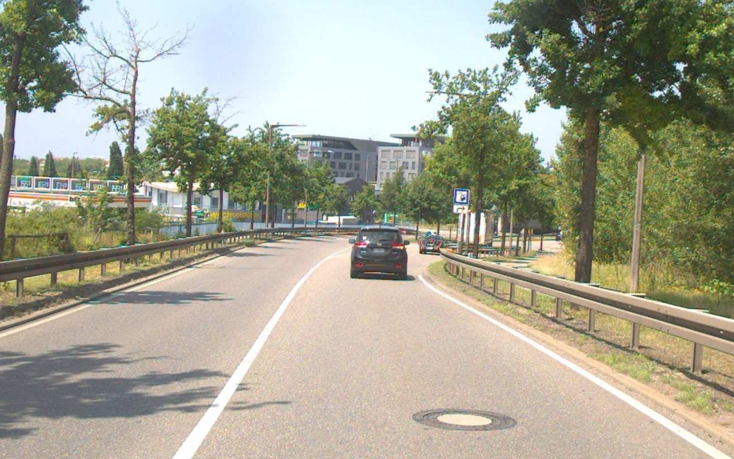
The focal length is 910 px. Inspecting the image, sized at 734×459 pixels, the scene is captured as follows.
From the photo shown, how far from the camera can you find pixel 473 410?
7.81 metres

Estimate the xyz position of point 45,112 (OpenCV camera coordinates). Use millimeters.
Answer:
(-5732, -1984, 16328)

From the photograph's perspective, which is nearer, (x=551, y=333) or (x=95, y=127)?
(x=551, y=333)

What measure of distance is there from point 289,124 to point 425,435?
6493cm

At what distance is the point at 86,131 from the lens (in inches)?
1178

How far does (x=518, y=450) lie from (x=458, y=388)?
97.5 inches

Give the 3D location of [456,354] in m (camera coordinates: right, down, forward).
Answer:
(1.10, 1.46, 11.12)

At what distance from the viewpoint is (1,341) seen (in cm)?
1155

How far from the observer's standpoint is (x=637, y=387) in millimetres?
8960

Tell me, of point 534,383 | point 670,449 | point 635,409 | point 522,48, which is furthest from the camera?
point 522,48

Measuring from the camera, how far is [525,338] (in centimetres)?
1297

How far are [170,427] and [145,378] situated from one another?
91.2 inches

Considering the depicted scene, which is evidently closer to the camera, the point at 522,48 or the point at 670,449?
the point at 670,449

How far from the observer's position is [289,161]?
254ft

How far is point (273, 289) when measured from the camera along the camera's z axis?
2151cm

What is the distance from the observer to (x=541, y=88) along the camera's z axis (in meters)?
16.8

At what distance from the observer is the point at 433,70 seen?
90.9ft

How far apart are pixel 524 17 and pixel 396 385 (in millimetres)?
9602

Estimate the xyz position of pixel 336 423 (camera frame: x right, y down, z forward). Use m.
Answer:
(-0.24, 1.45, 7.13)

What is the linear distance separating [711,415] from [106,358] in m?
6.46

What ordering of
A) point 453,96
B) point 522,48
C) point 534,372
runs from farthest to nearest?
point 453,96, point 522,48, point 534,372

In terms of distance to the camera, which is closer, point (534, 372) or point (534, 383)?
point (534, 383)

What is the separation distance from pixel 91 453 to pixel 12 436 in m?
0.77
